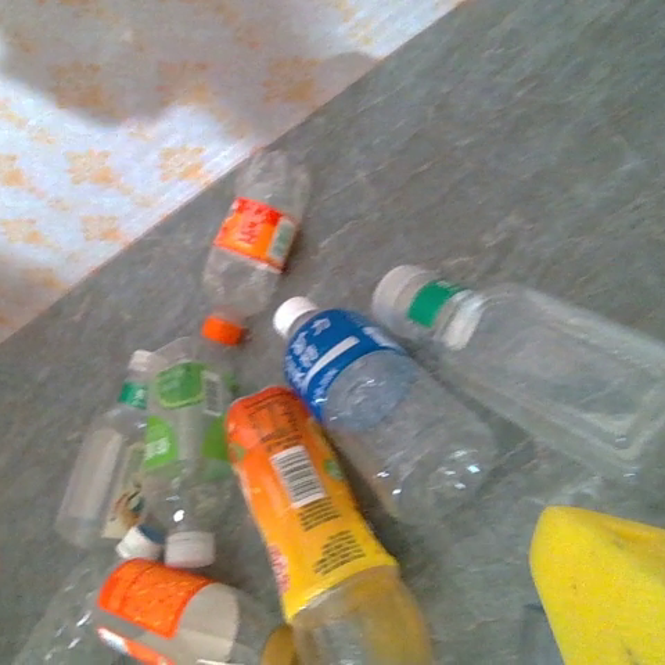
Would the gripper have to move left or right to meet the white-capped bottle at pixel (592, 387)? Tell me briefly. To line up with the white-capped bottle at pixel (592, 387), the gripper must shift right.
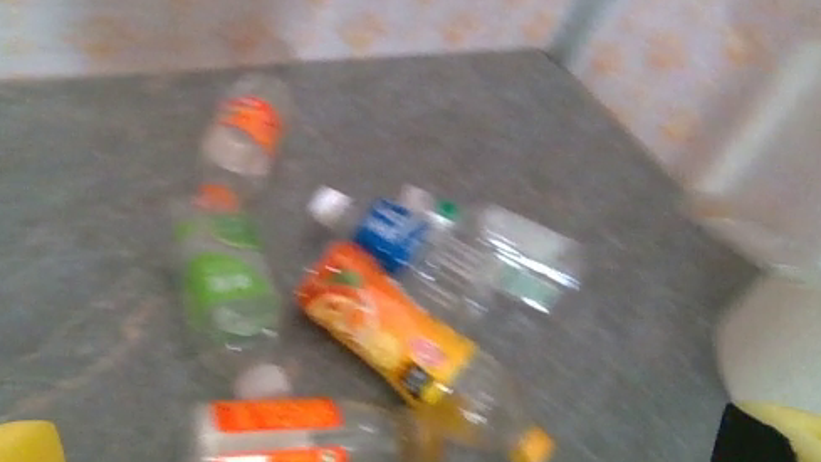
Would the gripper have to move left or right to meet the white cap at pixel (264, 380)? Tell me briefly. To line up with the white cap at pixel (264, 380), the gripper must shift left.
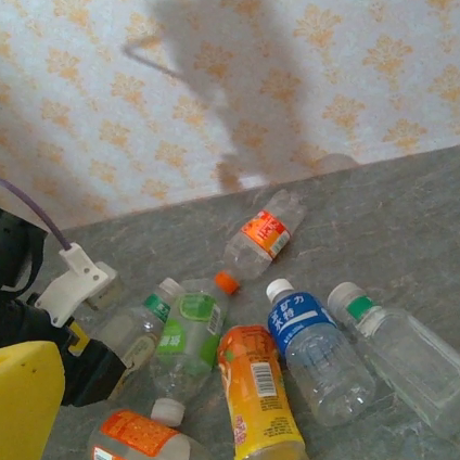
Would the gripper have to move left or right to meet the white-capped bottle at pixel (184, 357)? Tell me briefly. To line up with the white-capped bottle at pixel (184, 357), the gripper must shift left.
